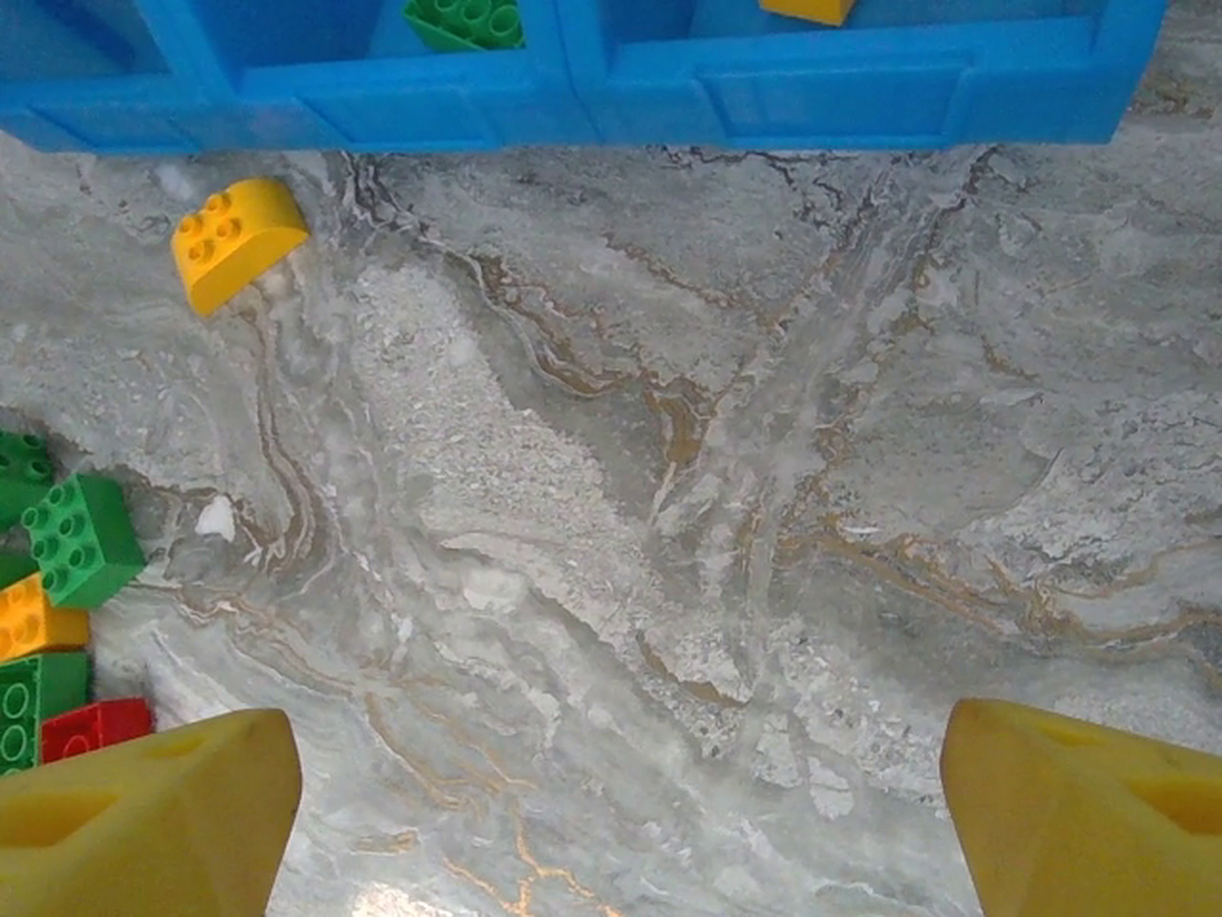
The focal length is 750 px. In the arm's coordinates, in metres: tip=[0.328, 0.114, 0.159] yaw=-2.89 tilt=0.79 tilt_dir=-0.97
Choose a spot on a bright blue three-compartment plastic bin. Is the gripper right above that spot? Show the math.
Bright blue three-compartment plastic bin: at (1007, 75)
Spot straight below the gripper: (774, 703)
Error right in the picture ≈ 0.078 m
Error up in the picture ≈ 0.153 m
Picture right, in the arm's axes = (cos(yaw), sin(yaw)) = (cos(-2.89), sin(-2.89)) = (-0.969, -0.249)
Picture up, in the arm's axes = (-sin(yaw), cos(yaw)) = (0.249, -0.969)
Move = error right × picture right + error up × picture up = 0.078 × (-0.969, -0.249) + 0.153 × (0.249, -0.969) = (-0.037, -0.168) m
New position = tip + move = (0.328, 0.114) + (-0.037, -0.168) = (0.291, -0.054) m
Distance to move = √((-0.037)² + (-0.168)²) = 0.172 m
Lined up (within 0.02 m)? 0.172 ≥ 0.02, so no
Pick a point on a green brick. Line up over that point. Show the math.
Green brick: at (86, 553)
Spot straight below the gripper: (774, 703)
Error right in the picture ≈ -0.267 m
Error up in the picture ≈ 0.059 m
Picture right, in the arm's axes = (cos(yaw), sin(yaw)) = (cos(-2.89), sin(-2.89)) = (-0.969, -0.249)
Picture up, in the arm's axes = (-sin(yaw), cos(yaw)) = (0.249, -0.969)
Move = error right × picture right + error up × picture up = -0.267 × (-0.969, -0.249) + 0.059 × (0.249, -0.969) = (0.273, 0.009) m
New position = tip + move = (0.328, 0.114) + (0.273, 0.009) = (0.601, 0.123) m
Distance to move = √(0.273² + 0.009²) = 0.273 m
Already lined up (within 0.02 m)? 0.273 ≥ 0.02, so no
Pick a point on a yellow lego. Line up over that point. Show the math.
Yellow lego: at (249, 224)
Spot straight below the gripper: (774, 703)
Error right in the picture ≈ -0.202 m
Error up in the picture ≈ 0.194 m
Picture right, in the arm's axes = (cos(yaw), sin(yaw)) = (cos(-2.89), sin(-2.89)) = (-0.969, -0.249)
Picture up, in the arm's axes = (-sin(yaw), cos(yaw)) = (0.249, -0.969)
Move = error right × picture right + error up × picture up = -0.202 × (-0.969, -0.249) + 0.194 × (0.249, -0.969) = (0.244, -0.138) m
New position = tip + move = (0.328, 0.114) + (0.244, -0.138) = (0.572, -0.024) m
Distance to move = √(0.244² + (-0.138)²) = 0.280 m
Already lined up (within 0.02 m)? 0.280 ≥ 0.02, so no
